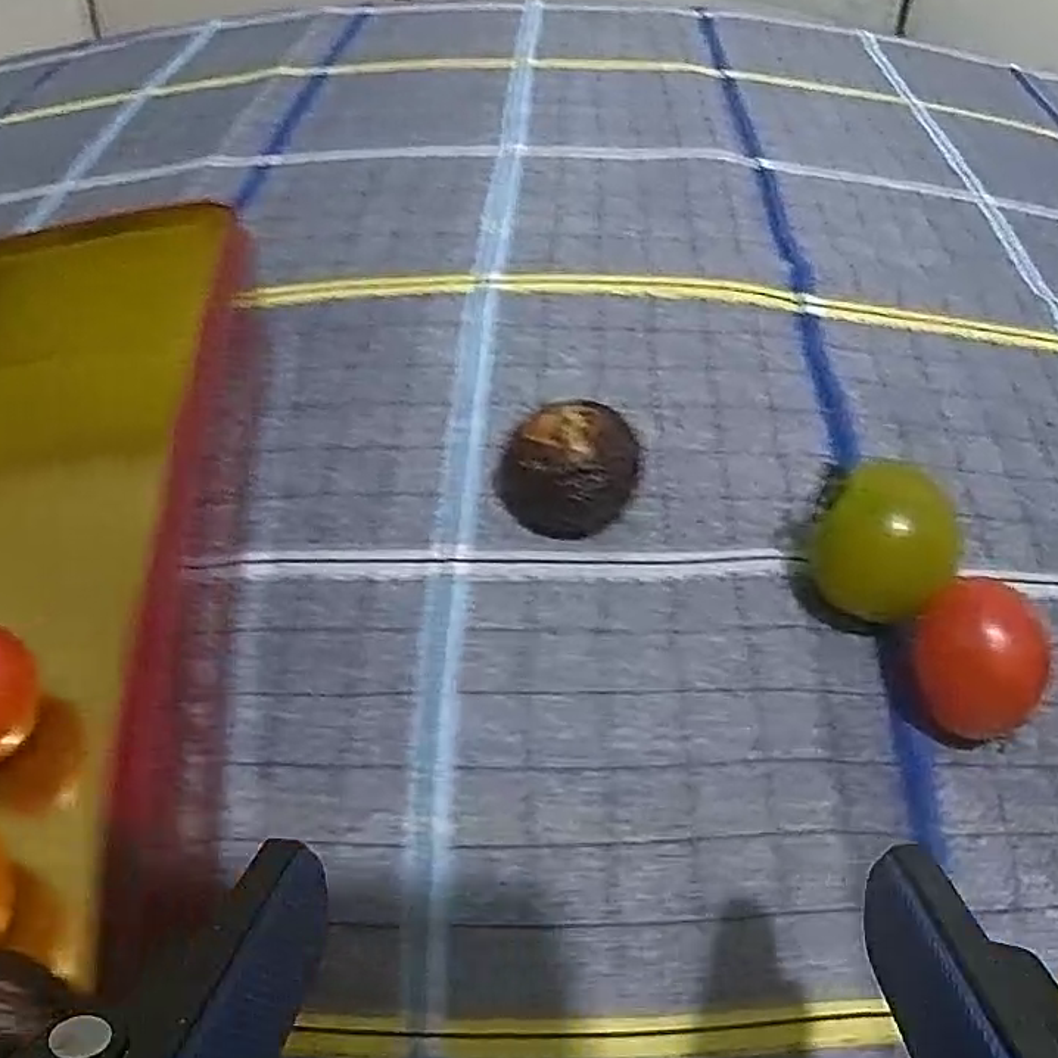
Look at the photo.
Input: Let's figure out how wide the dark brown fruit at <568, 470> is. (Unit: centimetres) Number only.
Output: 3.2
